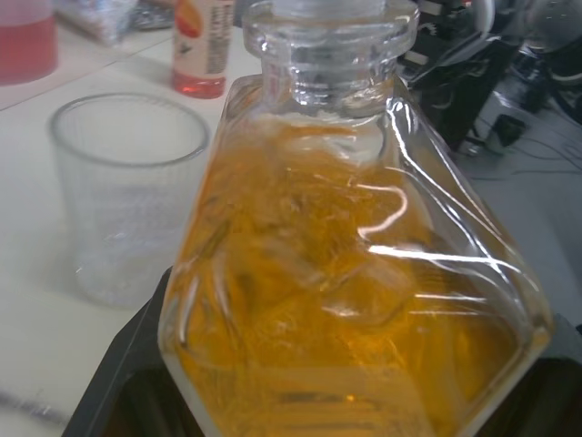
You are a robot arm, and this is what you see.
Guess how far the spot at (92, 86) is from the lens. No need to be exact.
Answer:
37 cm.
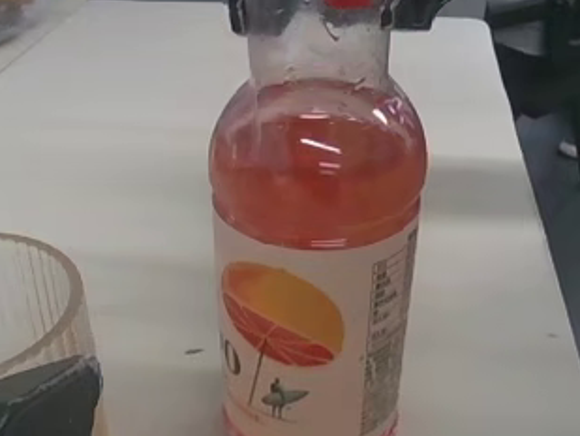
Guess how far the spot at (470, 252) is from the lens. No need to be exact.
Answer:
37 cm.
